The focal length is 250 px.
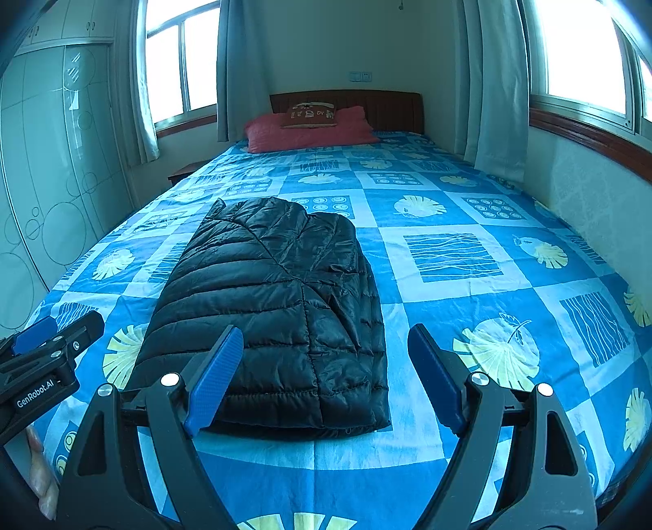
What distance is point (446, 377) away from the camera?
2.96 inches

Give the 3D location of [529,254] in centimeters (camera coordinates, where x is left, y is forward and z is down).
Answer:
(-41.2, 39.0, -2.1)

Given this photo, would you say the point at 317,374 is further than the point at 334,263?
No

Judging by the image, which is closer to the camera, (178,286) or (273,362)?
(273,362)

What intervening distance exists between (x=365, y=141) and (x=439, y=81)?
0.661m

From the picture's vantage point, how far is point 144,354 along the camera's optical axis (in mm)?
176

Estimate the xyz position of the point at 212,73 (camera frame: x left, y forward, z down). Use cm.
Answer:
(96.7, 151.4, -161.9)

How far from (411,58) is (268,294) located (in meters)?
2.067

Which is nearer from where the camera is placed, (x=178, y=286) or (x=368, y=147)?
(x=178, y=286)

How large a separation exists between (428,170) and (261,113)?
1.351 m

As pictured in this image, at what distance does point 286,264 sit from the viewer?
0.843 feet

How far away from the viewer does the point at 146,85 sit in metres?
1.323

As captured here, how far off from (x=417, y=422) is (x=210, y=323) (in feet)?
0.674

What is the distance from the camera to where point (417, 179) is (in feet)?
2.536

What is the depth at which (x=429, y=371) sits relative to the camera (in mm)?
89

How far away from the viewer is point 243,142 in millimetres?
1586

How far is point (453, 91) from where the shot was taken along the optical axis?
997 mm

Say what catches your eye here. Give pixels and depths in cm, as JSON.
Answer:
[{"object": "wooden headboard", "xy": [391, 107], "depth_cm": 154.8}, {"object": "red pillow", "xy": [301, 133], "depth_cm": 135.1}, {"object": "small brown cushion", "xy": [311, 114], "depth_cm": 134.9}]
